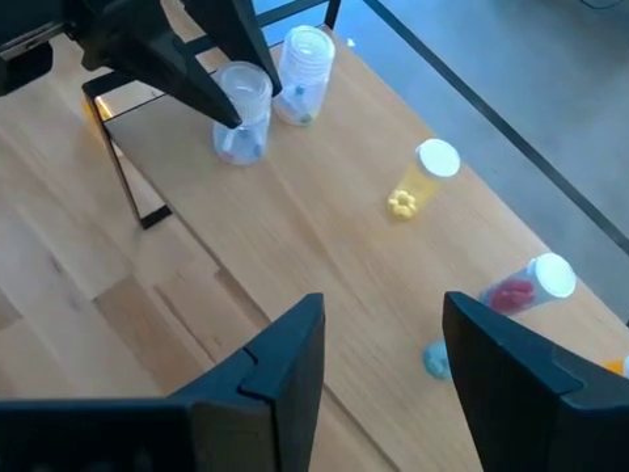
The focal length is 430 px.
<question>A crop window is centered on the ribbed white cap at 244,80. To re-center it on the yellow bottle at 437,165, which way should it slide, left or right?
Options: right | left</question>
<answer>right</answer>
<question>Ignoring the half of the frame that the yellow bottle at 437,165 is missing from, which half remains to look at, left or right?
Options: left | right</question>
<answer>right</answer>
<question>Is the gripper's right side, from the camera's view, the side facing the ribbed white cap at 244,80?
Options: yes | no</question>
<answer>no</answer>
